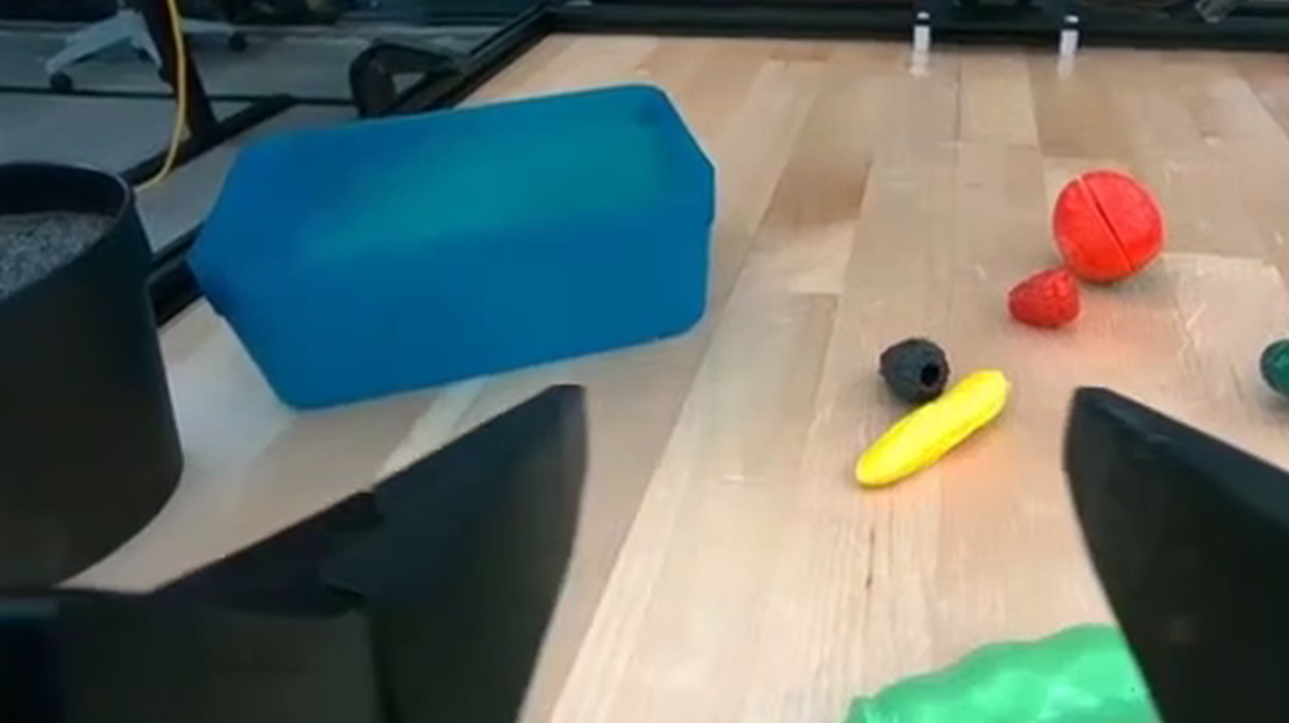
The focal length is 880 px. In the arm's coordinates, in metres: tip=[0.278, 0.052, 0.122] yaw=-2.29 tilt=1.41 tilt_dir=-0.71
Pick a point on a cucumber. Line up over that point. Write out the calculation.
Cucumber: at (1016, 697)
Spot straight below the gripper: below the picture
Offset right in the picture ≈ 0.045 m
Offset up in the picture ≈ 0.035 m
Picture right, in the arm's axes = (cos(yaw), sin(yaw)) = (cos(-2.29), sin(-2.29)) = (-0.659, -0.752)
Picture up, in the arm's axes = (-sin(yaw), cos(yaw)) = (0.752, -0.659)
Move = offset right × picture right + offset up × picture up = 0.045 × (-0.659, -0.752) + 0.035 × (0.752, -0.659) = (-0.003, -0.057) m
New position = tip + move = (0.278, 0.052) + (-0.003, -0.057) = (0.275, -0.005) m
Length of the move = √((-0.003)² + (-0.057)²) = 0.057 m
Lined up already (within 0.02 m)? 0.057 ≥ 0.02, so no
